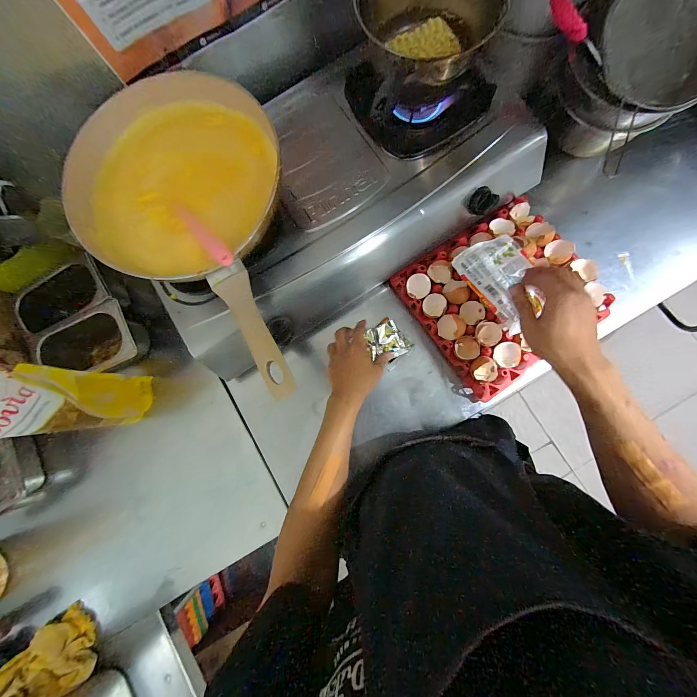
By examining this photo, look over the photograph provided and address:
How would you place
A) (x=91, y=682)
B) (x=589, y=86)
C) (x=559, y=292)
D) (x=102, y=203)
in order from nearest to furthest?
(x=559, y=292), (x=102, y=203), (x=589, y=86), (x=91, y=682)

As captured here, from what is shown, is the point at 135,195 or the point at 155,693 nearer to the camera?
the point at 135,195

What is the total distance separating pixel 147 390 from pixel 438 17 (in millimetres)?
801

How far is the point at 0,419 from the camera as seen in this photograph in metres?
0.392

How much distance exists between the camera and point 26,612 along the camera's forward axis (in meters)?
0.583

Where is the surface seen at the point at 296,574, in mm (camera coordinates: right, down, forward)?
(-55, 242, 328)

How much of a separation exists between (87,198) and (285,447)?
0.483 metres

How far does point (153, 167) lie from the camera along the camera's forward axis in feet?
1.450

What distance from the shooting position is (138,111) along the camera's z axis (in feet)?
1.429

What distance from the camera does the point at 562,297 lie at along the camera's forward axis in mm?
353

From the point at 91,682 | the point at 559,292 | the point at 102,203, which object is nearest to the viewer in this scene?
the point at 559,292

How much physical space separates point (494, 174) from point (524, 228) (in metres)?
0.109

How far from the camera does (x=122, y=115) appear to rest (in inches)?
17.11

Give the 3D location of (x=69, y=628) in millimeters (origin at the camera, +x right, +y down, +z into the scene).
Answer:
(-500, 502, 548)

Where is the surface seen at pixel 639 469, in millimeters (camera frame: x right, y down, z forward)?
(300, 125, 316)

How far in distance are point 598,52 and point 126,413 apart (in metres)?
0.967

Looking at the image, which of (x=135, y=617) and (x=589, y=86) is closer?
(x=589, y=86)

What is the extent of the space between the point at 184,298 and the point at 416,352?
1.375 feet

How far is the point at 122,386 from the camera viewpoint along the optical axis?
1.751 feet

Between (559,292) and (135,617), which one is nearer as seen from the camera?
(559,292)

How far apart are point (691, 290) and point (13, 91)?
1772 millimetres

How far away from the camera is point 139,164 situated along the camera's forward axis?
1.441 feet

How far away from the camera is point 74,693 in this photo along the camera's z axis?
51.6 centimetres
